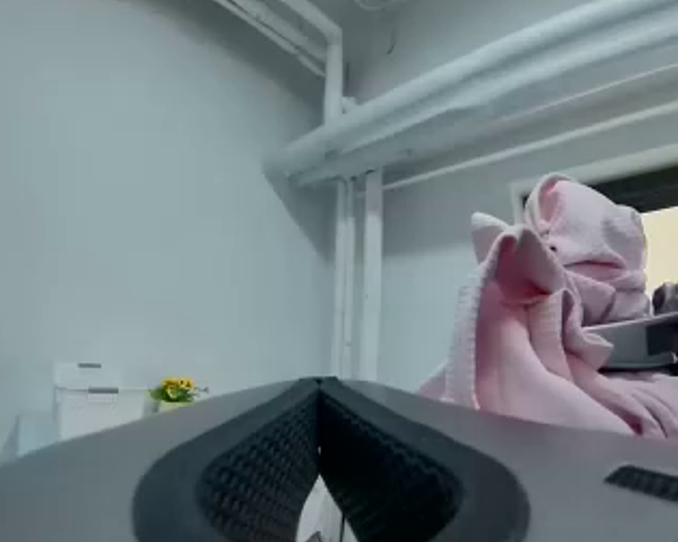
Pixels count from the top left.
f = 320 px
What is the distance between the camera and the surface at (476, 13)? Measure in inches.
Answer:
48.3 inches
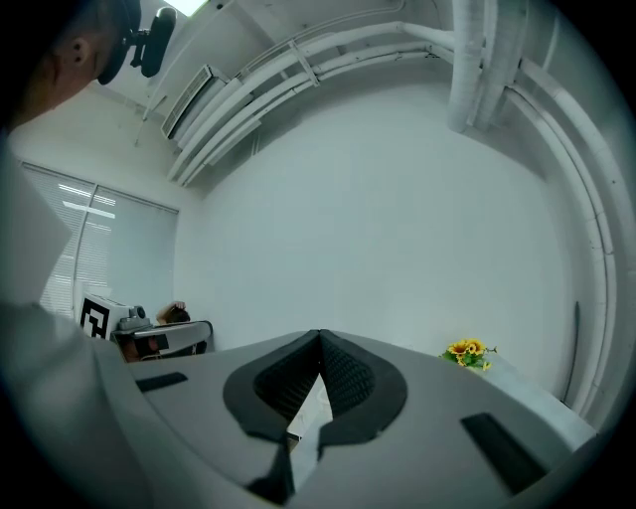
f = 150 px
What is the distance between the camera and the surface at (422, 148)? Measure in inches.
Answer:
25.1 inches
